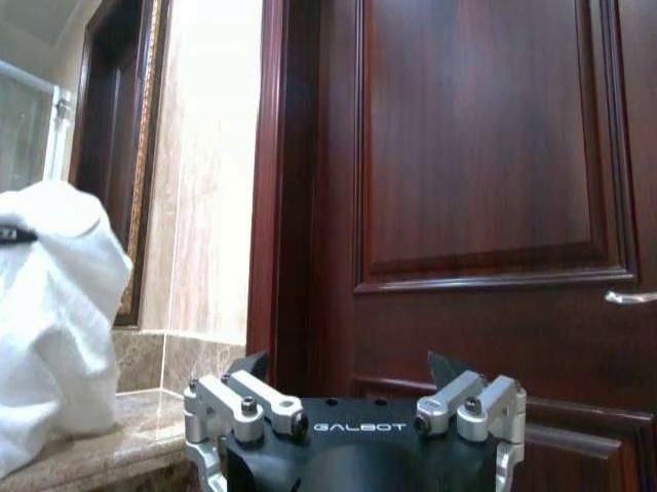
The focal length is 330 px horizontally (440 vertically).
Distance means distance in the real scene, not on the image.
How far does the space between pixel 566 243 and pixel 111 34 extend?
6.490ft

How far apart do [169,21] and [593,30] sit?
1038mm

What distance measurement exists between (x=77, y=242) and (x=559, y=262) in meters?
0.71

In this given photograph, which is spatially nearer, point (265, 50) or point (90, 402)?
point (90, 402)

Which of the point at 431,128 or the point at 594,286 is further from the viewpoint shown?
the point at 431,128

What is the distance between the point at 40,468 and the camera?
0.44 meters

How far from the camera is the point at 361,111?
0.73 meters

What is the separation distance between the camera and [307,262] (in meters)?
0.75

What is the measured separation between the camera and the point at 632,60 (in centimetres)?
45.0

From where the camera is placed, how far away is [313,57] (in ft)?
2.67

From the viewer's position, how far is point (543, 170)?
501 millimetres

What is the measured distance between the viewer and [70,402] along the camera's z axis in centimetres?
51.7

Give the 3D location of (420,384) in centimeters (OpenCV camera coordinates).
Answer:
(14.3, 16.8, 57.3)

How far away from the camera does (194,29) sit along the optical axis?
1018 millimetres

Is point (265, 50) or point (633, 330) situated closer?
point (633, 330)

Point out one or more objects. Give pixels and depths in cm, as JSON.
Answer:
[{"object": "towel", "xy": [51, 308], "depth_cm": 48.0}]

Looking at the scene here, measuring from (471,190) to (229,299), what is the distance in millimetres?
537

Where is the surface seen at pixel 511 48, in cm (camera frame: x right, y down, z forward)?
(28.7, -25.1, 55.1)
